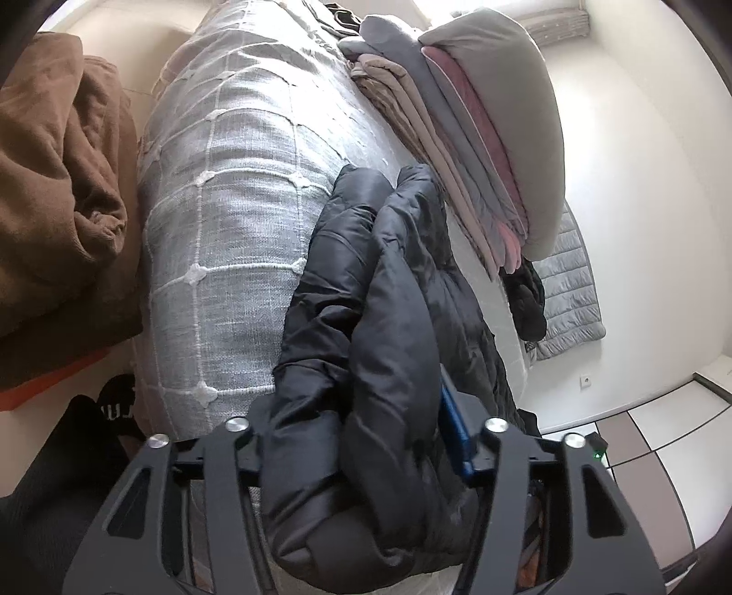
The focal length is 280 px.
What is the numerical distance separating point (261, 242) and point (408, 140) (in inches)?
23.01

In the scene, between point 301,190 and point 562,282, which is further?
point 562,282

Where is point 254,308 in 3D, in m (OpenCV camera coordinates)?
(-0.060, 0.004, 0.148)

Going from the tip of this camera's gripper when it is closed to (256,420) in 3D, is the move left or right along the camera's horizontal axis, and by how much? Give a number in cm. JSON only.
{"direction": "left", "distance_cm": 3.6}

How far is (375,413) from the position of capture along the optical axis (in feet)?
0.262

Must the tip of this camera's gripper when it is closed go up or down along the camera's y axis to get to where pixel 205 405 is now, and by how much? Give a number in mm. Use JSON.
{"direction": "down", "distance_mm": 24}

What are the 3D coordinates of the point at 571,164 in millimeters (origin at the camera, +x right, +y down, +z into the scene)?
(1674, -1096, 1616)

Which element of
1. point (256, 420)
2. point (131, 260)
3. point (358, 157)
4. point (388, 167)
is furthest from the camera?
point (388, 167)

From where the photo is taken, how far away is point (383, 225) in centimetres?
14.3

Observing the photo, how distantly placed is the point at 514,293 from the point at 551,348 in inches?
32.93

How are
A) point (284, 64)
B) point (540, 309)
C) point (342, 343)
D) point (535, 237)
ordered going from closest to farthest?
point (342, 343), point (284, 64), point (535, 237), point (540, 309)

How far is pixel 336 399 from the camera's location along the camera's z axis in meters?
0.097

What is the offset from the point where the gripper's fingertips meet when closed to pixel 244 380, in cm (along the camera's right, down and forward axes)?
(-6.4, 0.8, 0.7)

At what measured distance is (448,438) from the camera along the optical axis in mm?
85

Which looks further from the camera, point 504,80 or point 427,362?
point 504,80

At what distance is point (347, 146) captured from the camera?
287mm

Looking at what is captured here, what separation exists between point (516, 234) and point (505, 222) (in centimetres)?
8.7

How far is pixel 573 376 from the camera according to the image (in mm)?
1752

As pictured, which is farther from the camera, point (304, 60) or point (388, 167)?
point (388, 167)

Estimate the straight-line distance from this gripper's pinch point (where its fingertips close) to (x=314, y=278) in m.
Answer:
0.051

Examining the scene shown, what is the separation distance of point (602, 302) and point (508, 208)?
1.638 meters

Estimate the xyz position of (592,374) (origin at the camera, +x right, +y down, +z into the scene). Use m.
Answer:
(1.841, 0.596, 1.659)

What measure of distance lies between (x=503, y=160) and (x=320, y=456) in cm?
84.0

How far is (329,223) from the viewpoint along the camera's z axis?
0.532 feet

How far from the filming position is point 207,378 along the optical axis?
13.5 centimetres

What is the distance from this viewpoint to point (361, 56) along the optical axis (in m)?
0.480

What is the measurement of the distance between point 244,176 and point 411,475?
0.186 m
